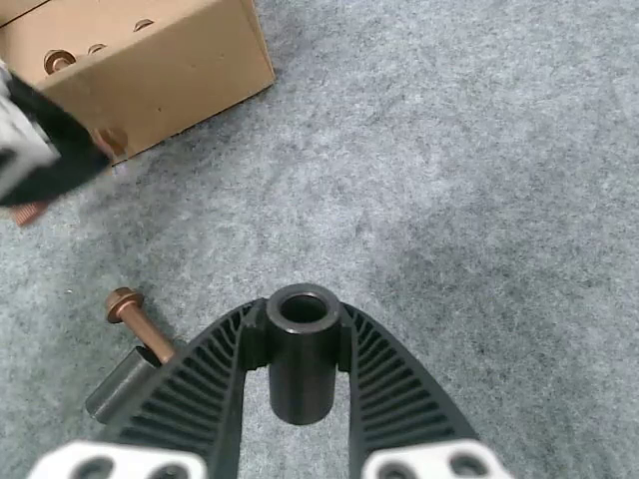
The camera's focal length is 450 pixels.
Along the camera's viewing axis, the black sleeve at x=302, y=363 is 11 cm out.
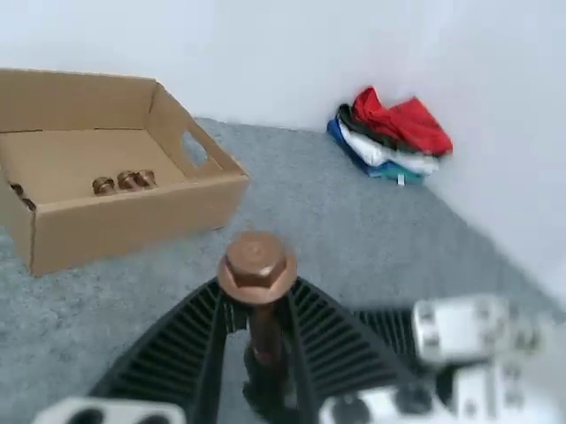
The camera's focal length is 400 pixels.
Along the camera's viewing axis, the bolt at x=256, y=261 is 11 cm out.
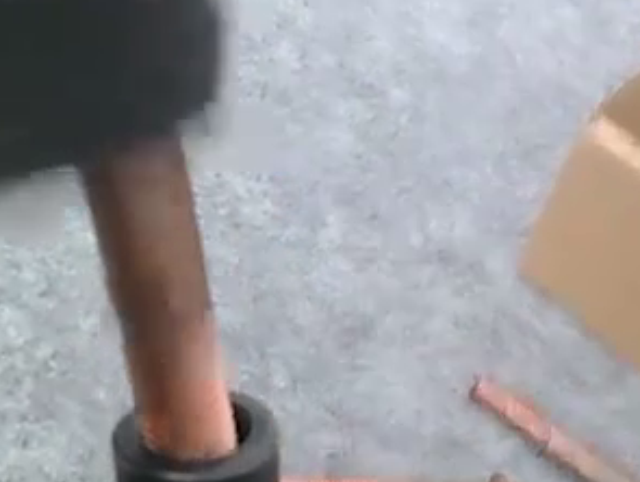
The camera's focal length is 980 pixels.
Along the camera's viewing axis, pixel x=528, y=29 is 47 cm out.
